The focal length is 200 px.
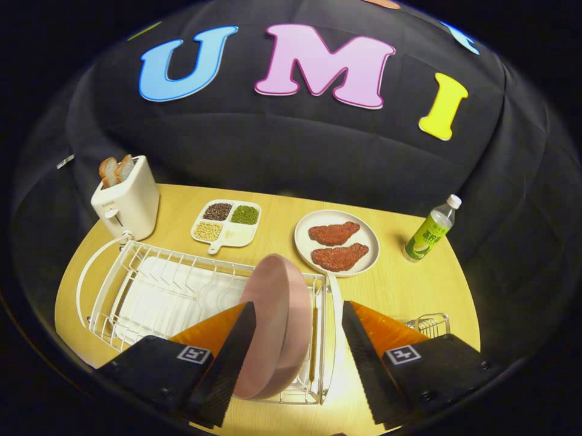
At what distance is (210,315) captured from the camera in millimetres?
287

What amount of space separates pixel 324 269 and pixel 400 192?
0.52 meters

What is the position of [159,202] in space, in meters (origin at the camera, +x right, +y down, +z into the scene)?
(-0.420, -0.061, 0.530)

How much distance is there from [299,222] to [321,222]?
2.82 inches

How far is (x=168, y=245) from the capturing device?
15.85 inches

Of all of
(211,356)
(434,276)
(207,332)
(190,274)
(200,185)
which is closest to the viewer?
(211,356)

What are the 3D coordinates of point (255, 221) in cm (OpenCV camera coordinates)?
(-8.7, 0.9, 48.0)

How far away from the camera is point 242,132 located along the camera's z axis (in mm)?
511

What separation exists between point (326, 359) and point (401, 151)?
678 millimetres

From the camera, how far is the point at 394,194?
679 mm

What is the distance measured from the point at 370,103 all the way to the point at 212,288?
650mm

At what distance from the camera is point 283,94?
428mm

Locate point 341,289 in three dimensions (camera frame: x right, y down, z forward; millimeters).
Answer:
(98, 163, 363)

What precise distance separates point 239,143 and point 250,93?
0.18 metres

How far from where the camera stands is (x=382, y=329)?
8.8 centimetres

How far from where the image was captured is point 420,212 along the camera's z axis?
0.76 m

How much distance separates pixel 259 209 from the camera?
518mm

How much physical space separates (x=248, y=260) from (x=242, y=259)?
13 millimetres

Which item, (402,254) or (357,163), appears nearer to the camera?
(402,254)

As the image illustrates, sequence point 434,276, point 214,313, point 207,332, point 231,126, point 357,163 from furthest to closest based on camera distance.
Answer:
point 357,163 > point 231,126 > point 434,276 > point 214,313 > point 207,332

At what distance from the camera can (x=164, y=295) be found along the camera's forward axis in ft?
0.98

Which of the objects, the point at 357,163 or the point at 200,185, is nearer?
the point at 357,163

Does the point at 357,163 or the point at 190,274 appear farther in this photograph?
the point at 357,163
